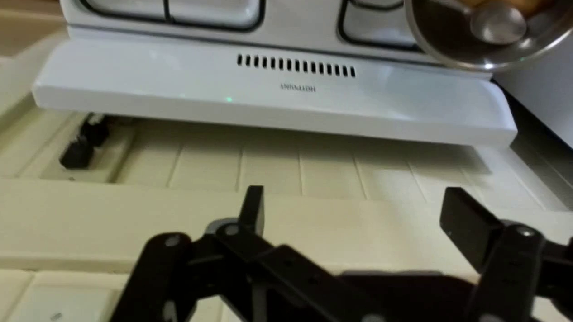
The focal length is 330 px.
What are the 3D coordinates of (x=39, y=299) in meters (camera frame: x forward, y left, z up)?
(0.270, 0.200, -0.112)

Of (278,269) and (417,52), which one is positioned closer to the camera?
(278,269)

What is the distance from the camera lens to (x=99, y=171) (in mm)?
394

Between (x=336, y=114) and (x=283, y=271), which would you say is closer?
(x=283, y=271)

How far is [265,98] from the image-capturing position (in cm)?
40.3

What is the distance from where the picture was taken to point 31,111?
0.47 metres

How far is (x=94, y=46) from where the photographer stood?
0.42 metres

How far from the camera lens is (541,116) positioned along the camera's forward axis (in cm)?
51.4

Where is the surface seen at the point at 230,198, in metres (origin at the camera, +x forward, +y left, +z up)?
(0.375, 0.063, -0.043)

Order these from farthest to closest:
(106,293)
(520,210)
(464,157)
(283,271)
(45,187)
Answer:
(464,157) > (520,210) > (45,187) > (106,293) > (283,271)

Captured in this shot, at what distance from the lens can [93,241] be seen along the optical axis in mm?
311

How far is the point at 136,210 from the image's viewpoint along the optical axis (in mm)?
345

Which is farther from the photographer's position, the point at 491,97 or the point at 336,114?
the point at 491,97

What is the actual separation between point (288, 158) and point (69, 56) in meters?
0.30

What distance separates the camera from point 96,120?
420 mm

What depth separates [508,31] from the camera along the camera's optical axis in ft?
1.17

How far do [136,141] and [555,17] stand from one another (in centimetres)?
50.5

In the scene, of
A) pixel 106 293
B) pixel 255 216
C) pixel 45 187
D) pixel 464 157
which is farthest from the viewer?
pixel 464 157

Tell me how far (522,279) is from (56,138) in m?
0.50

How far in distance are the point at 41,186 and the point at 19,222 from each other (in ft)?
0.16

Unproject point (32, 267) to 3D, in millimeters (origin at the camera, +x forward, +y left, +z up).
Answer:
(292, 222, -94)

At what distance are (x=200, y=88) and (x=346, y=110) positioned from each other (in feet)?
0.59

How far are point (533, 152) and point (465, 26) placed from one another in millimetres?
297
